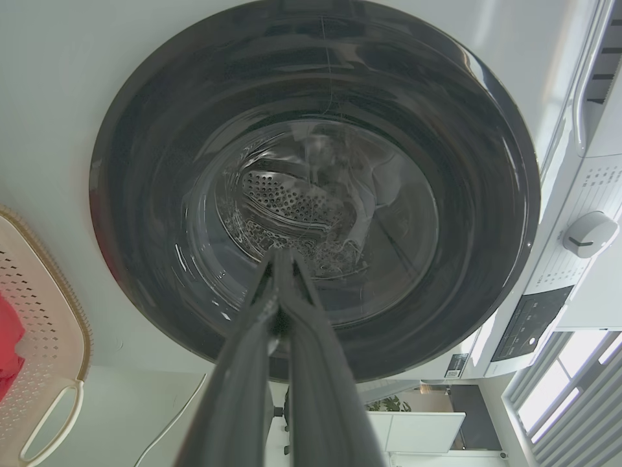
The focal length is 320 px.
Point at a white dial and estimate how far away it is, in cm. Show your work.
Position in the image: (589, 234)
Edges: (576, 219), (602, 248)
Size in the image = √((602 − 576)² + (248 − 219)²) = 39 px
Real size ≈ 4.6 cm
Depth = focal length × real size / size in the image = 320 × 4.6 / 39 = 37.7 cm
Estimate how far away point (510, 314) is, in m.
0.452
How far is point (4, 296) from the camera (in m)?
0.404
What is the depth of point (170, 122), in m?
0.296
